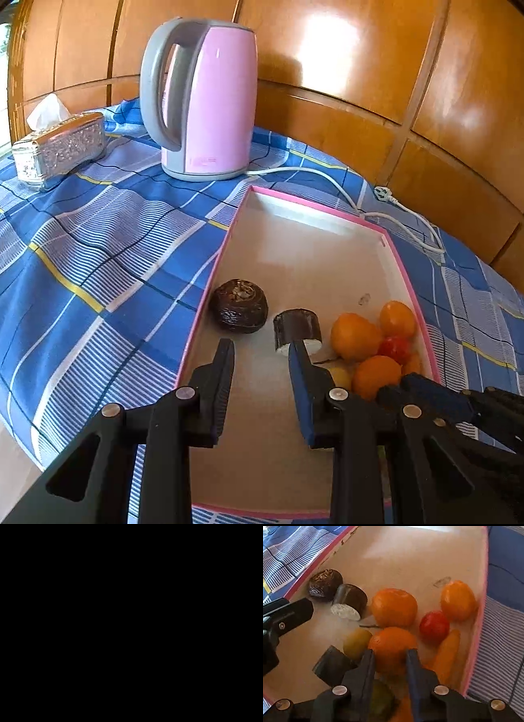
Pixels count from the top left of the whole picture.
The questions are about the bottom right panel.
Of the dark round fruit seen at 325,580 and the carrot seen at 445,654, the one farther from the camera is the dark round fruit.
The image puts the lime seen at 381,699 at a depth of 0.11 metres.
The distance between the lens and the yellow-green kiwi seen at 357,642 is 0.14 metres.
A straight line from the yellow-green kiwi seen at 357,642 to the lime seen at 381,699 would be 0.05 metres long.
